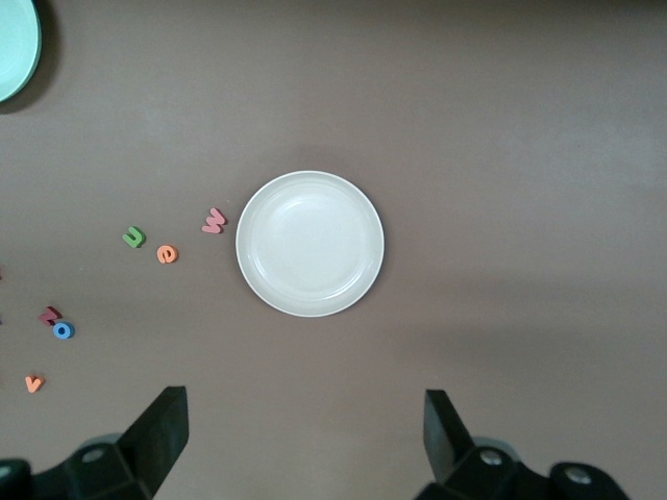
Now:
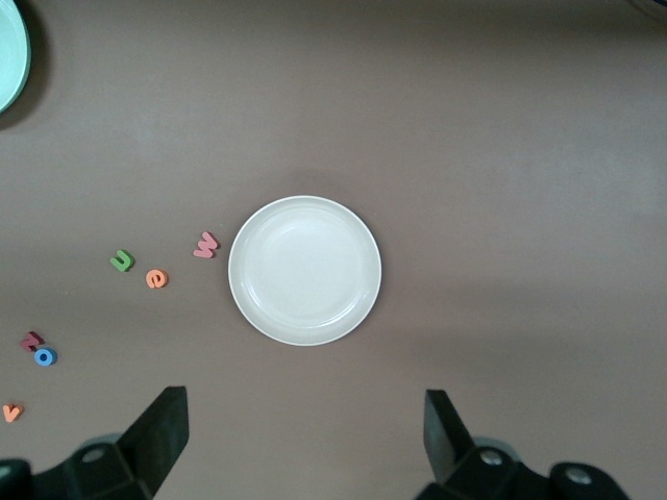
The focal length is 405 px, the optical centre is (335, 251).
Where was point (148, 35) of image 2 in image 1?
[154, 16]
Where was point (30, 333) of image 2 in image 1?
[49, 308]
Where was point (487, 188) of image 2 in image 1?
[487, 161]
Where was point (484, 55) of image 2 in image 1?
[484, 29]
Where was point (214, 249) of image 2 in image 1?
[221, 225]
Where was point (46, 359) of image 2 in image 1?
[64, 333]
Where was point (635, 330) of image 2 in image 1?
[634, 300]
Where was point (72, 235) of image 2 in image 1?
[85, 213]
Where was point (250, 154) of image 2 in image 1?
[255, 131]
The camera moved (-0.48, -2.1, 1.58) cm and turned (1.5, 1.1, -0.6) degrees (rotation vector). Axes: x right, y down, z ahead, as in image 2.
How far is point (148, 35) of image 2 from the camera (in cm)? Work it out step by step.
In image 1: (154, 16)
Lens distortion: small
Corrected for the turn = (154, 16) rotated by (-1.5, -1.1, 0.6) degrees = (150, 26)
Parallax in y = 26 - 35 = -9 px, too small to triangulate
Depth ≈ 51.6 cm
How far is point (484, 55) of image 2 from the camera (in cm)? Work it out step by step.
In image 1: (484, 29)
Lens distortion: small
Corrected for the turn = (484, 29) rotated by (-1.5, -1.1, 0.6) degrees = (475, 46)
Parallax in x = 475 - 484 = -9 px, too small to triangulate
Depth ≈ 51.4 cm
